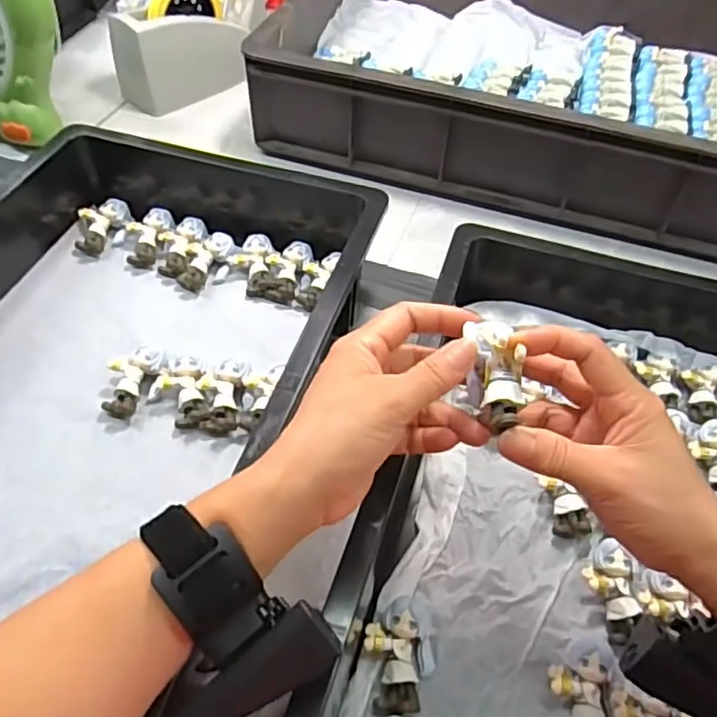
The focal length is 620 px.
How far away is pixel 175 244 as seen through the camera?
21.69 inches

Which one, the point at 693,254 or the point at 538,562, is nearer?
the point at 538,562

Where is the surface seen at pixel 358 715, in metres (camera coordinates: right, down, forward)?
(0.000, 0.194, 0.338)

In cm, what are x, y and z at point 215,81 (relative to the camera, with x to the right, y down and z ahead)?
(-17.0, -33.0, 75.2)

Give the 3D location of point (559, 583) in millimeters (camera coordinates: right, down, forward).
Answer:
(130, 146, 398)

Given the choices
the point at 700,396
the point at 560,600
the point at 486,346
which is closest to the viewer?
the point at 486,346

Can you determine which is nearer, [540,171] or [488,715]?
[488,715]

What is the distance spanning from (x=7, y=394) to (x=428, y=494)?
31.5cm

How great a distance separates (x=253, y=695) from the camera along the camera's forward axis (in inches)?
10.51

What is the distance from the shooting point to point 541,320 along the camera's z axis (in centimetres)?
50.6

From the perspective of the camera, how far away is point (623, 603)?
373 millimetres

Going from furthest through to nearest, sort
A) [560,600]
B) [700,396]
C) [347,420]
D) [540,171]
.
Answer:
1. [540,171]
2. [700,396]
3. [560,600]
4. [347,420]

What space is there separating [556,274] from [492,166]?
0.139m

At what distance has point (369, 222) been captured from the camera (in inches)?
19.23

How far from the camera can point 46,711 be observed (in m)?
0.219

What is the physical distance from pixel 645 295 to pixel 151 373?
42.2cm

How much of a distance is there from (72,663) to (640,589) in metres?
0.324

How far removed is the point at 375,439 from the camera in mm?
271

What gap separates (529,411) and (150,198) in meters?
0.428

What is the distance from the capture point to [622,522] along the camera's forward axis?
0.284 metres

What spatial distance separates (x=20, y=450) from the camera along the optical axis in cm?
44.2

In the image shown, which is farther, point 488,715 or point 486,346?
point 488,715

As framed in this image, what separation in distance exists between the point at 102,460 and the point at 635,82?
66.5cm
